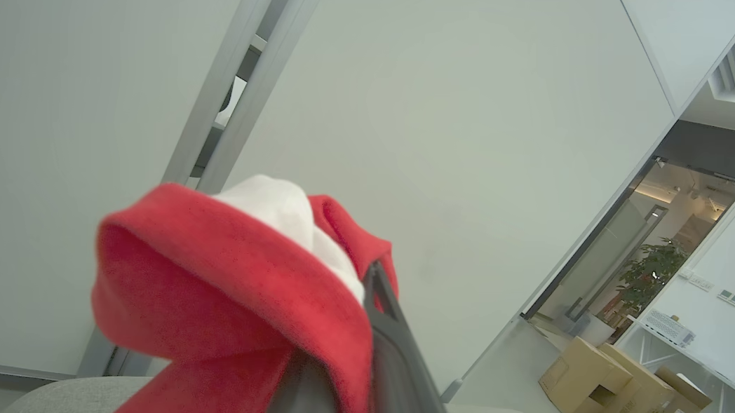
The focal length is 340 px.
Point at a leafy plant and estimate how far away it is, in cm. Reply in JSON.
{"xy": [657, 268], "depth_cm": 363.3}
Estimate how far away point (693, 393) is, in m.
2.022
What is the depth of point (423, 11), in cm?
56.6
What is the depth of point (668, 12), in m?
0.765
